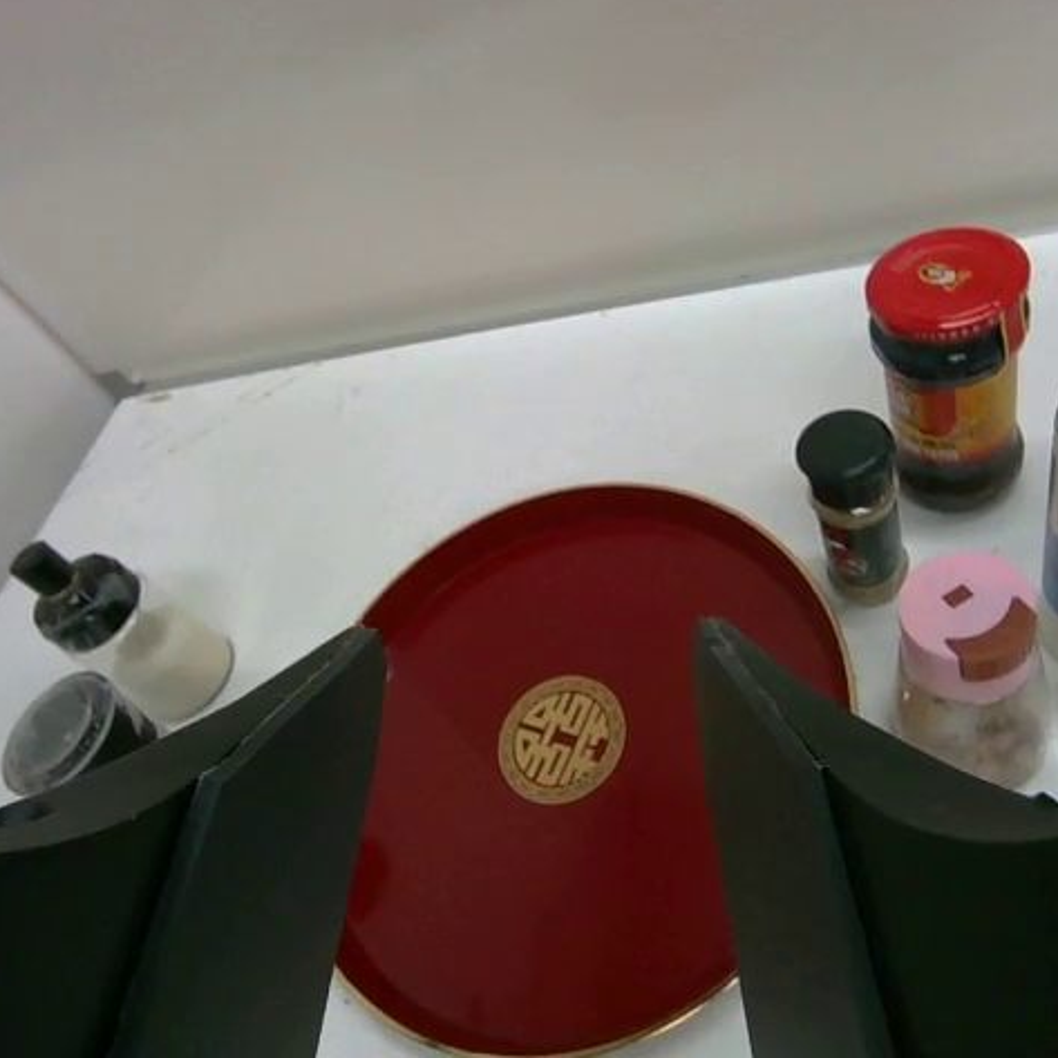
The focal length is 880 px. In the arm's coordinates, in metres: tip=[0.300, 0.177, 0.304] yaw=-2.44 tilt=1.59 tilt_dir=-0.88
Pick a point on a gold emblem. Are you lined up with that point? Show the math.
Gold emblem: pixel (564, 734)
Spot straight below the gripper: (814, 1009)
Error right in the image: about -0.102 m
Error up in the image: about 0.138 m
Image right, in the arm's axes = (cos(yaw), sin(yaw)) = (cos(-2.44), sin(-2.44)) = (-0.764, -0.645)
Image up, in the arm's axes = (-sin(yaw), cos(yaw)) = (0.645, -0.764)
Move = error right * image right + error up * image up = -0.102 * (-0.764, -0.645) + 0.138 * (0.645, -0.764) = (0.167, -0.040) m
Goal = tip + move = (0.300, 0.177) + (0.167, -0.040) = (0.467, 0.137) m
Length of the move = sqrt(0.167^2 + (-0.040)^2) = 0.172 m
Lined up (within 0.02 m)? 0.172 >= 0.02, so no
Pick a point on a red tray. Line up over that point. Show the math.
Red tray: pixel (540, 907)
Spot straight below the gripper: (814, 1009)
Error right in the image: about -0.116 m
Error up in the image: about 0.053 m
Image right, in the arm's axes = (cos(yaw), sin(yaw)) = (cos(-2.44), sin(-2.44)) = (-0.764, -0.645)
Image up, in the arm's axes = (-sin(yaw), cos(yaw)) = (0.645, -0.764)
Move = error right * image right + error up * image up = -0.116 * (-0.764, -0.645) + 0.053 * (0.645, -0.764) = (0.123, 0.034) m
Goal = tip + move = (0.300, 0.177) + (0.123, 0.034) = (0.423, 0.211) m
Length of the move = sqrt(0.123^2 + 0.034^2) = 0.128 m
Lined up already (within 0.02 m)? 0.128 >= 0.02, so no
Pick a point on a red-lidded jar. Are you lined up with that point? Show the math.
Red-lidded jar: pixel (947, 296)
Spot straight below the gripper: (814, 1009)
Error right in the image: about 0.124 m
Error up in the image: about 0.230 m
Image right, in the arm's axes = (cos(yaw), sin(yaw)) = (cos(-2.44), sin(-2.44)) = (-0.764, -0.645)
Image up, in the arm's axes = (-sin(yaw), cos(yaw)) = (0.645, -0.764)
Move = error right * image right + error up * image up = 0.124 * (-0.764, -0.645) + 0.230 * (0.645, -0.764) = (0.054, -0.256) m
Goal = tip + move = (0.300, 0.177) + (0.054, -0.256) = (0.354, -0.079) m
Length of the move = sqrt(0.054^2 + (-0.256)^2) = 0.262 m
Lined up (within 0.02 m)? 0.262 >= 0.02, so no
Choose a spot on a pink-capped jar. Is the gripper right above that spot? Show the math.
Pink-capped jar: pixel (971, 710)
Spot straight below the gripper: (814, 1009)
Error right in the image: about 0.086 m
Error up in the image: about 0.080 m
Image right, in the arm's axes = (cos(yaw), sin(yaw)) = (cos(-2.44), sin(-2.44)) = (-0.764, -0.645)
Image up, in the arm's axes = (-sin(yaw), cos(yaw)) = (0.645, -0.764)
Move = error right * image right + error up * image up = 0.086 * (-0.764, -0.645) + 0.080 * (0.645, -0.764) = (-0.014, -0.117) m
Goal = tip + move = (0.300, 0.177) + (-0.014, -0.117) = (0.286, 0.060) m
Length of the move = sqrt((-0.014)^2 + (-0.117)^2) = 0.118 m
Lined up (within 0.02 m)? 0.118 >= 0.02, so no
